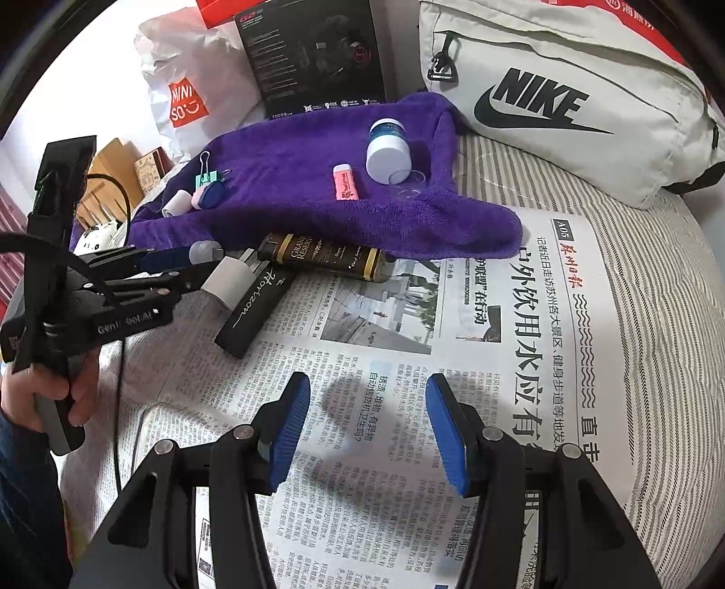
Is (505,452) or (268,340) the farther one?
(268,340)

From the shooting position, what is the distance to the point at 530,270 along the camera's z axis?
14.8 centimetres

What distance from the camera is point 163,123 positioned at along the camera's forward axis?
1.052 ft

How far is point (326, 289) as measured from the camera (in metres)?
0.170

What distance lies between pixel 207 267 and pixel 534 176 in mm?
288

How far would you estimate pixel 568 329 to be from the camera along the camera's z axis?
0.124 m

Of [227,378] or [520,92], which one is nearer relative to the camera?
[227,378]

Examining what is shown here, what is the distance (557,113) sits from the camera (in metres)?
0.164

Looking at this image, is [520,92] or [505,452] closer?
[505,452]

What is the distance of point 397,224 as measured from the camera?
149 mm

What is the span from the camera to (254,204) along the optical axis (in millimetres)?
171

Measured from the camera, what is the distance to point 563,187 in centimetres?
19.5

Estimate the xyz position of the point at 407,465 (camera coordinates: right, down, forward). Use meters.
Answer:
(0.016, 0.067, 0.105)

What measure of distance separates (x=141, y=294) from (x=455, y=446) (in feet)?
0.534

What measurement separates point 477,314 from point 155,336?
0.228 metres

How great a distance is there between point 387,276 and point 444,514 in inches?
5.19

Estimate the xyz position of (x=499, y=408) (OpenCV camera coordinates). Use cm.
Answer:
(6.0, 4.6, 11.3)
